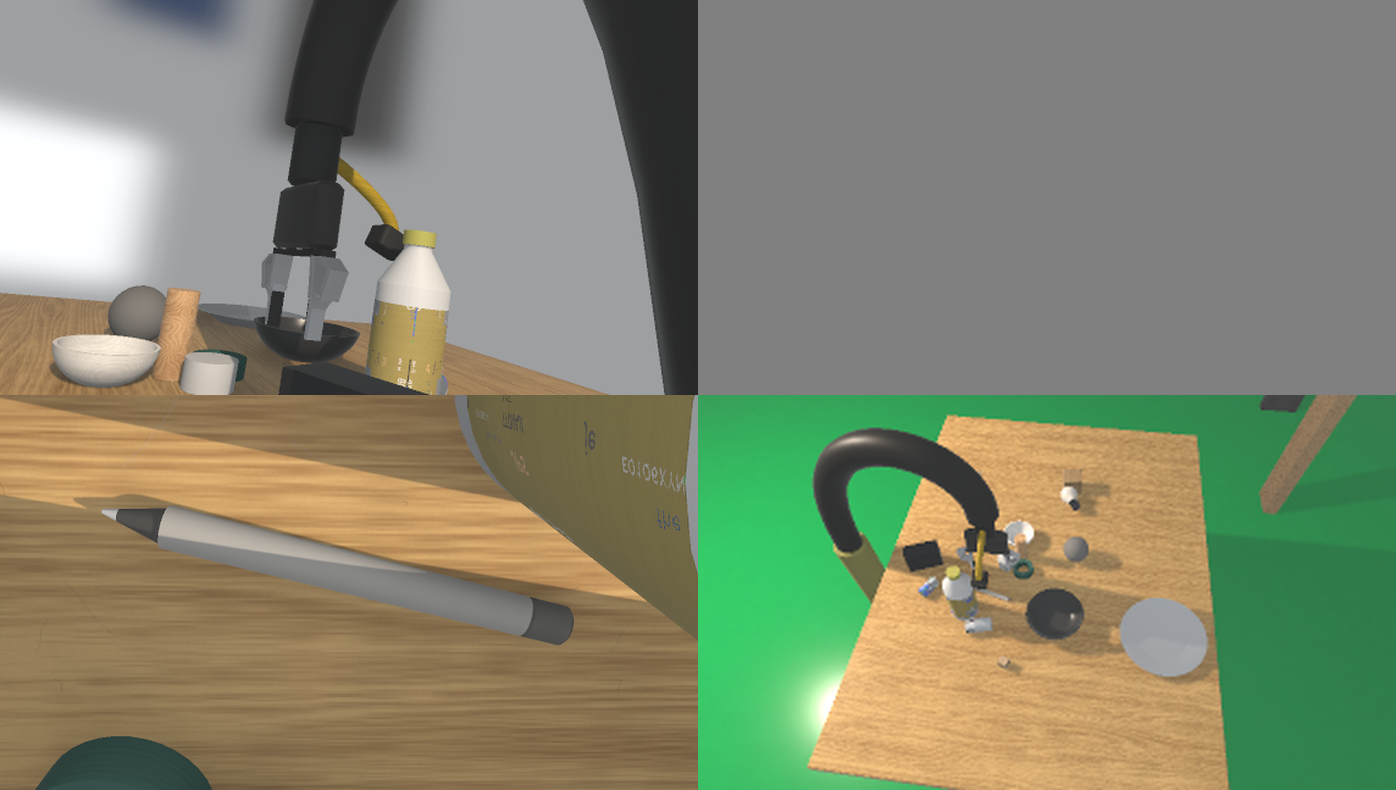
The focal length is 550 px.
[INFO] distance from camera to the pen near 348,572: 13.7 cm.
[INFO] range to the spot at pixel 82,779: 15.1 cm.
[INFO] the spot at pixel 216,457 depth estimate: 13.7 cm.
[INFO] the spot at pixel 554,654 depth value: 15.8 cm.
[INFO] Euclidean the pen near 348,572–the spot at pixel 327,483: 2.3 cm.
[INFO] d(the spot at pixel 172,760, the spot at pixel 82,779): 2.4 cm.
